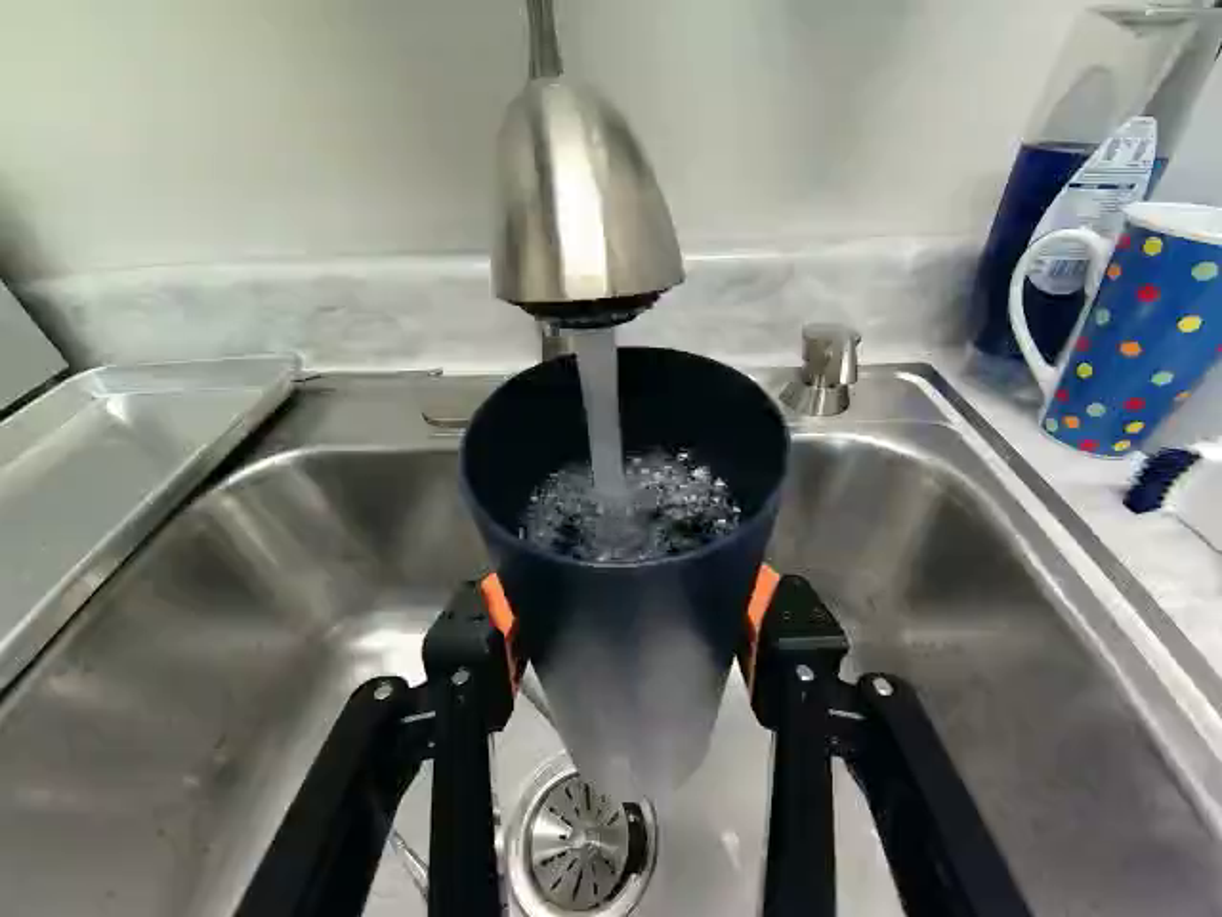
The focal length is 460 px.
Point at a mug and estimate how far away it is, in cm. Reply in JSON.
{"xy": [1142, 344], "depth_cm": 26.0}
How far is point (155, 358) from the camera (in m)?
0.44
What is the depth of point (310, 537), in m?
0.39
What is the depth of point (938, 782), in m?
0.10
